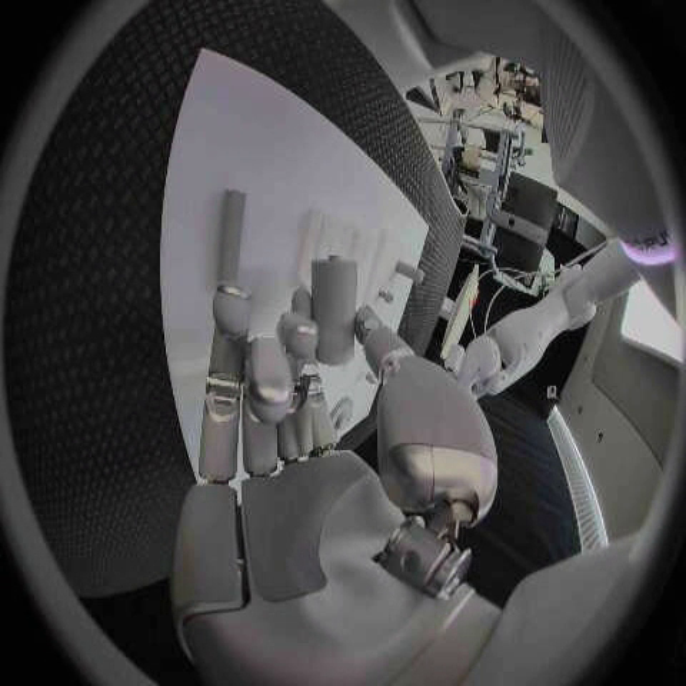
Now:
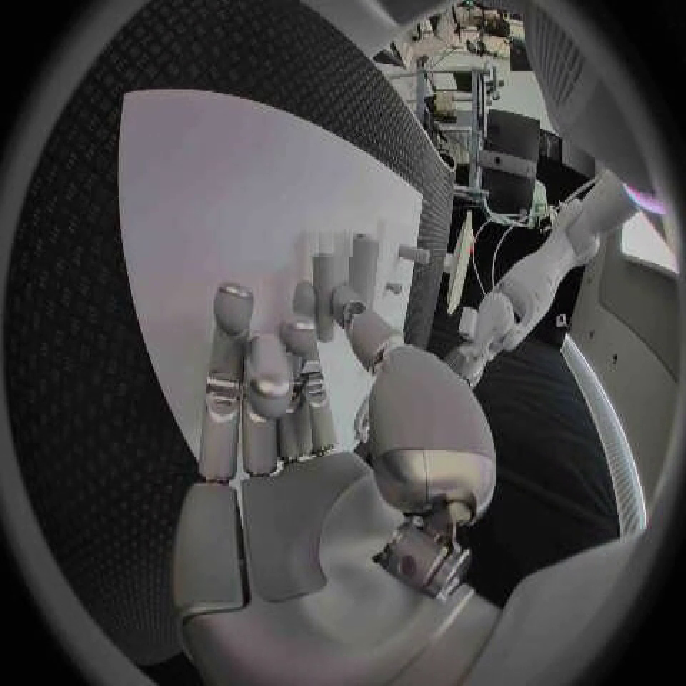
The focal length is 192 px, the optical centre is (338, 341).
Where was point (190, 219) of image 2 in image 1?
[224, 161]
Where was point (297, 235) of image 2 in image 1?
[305, 210]
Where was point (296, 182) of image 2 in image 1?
[313, 167]
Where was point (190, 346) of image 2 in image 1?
[195, 261]
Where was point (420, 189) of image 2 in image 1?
[428, 221]
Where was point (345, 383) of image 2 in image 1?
[324, 371]
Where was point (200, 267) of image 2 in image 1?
[221, 201]
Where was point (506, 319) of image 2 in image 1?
[492, 363]
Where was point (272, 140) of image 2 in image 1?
[300, 128]
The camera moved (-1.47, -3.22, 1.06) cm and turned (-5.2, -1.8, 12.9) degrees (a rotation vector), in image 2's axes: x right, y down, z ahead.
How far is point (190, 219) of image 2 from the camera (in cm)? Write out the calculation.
Same point in image 1: (224, 161)
Lens distortion: too large to triangulate
Depth ≈ 7.3 cm
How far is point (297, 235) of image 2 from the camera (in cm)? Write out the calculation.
Same point in image 1: (305, 210)
Lens distortion: too large to triangulate
Depth ≈ 12.9 cm
